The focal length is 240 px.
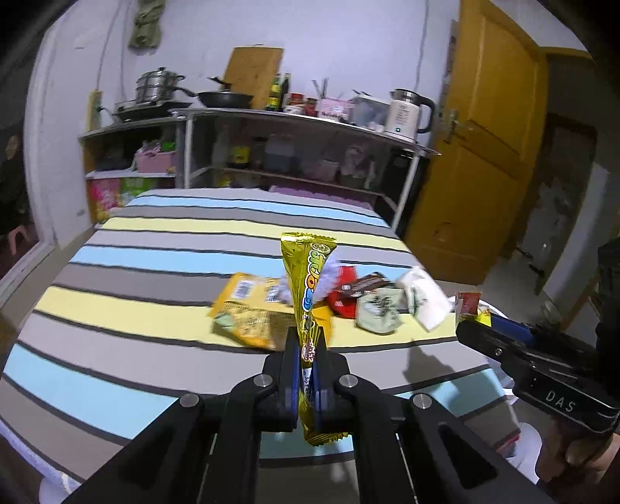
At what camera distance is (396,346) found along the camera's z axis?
0.769 feet

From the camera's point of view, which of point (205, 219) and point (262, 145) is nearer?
point (205, 219)

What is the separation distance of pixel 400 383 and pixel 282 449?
0.124 meters

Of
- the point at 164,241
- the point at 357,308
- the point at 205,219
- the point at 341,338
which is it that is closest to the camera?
the point at 341,338

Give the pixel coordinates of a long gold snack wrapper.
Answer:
(307, 279)

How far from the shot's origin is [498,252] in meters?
1.280

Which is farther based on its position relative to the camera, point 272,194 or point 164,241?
point 272,194

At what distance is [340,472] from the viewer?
124 mm

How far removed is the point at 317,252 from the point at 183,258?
0.232m

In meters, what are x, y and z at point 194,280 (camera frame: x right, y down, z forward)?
(-0.133, 0.011, 0.260)

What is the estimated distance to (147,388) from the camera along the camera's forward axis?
14.3 cm

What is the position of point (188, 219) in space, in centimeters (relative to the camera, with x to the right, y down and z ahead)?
(-20.9, -9.0, 37.5)

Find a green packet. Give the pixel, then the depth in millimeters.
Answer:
(377, 310), 275 millimeters

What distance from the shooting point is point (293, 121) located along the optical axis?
2.807 feet

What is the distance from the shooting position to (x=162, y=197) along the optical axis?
435 millimetres

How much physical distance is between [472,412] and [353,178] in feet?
4.038

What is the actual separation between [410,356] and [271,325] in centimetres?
14.9

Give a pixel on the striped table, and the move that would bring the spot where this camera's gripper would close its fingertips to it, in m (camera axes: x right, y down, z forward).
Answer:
(116,294), offset (-0.220, -0.008, 0.079)

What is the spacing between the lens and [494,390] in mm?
190

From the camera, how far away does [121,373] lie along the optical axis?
14.4 cm
